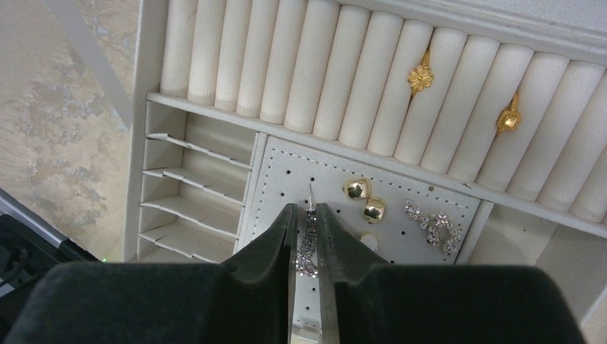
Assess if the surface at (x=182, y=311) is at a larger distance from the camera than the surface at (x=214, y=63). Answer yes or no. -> no
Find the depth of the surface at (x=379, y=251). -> 15.1 centimetres
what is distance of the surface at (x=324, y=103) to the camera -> 14.6 centimetres
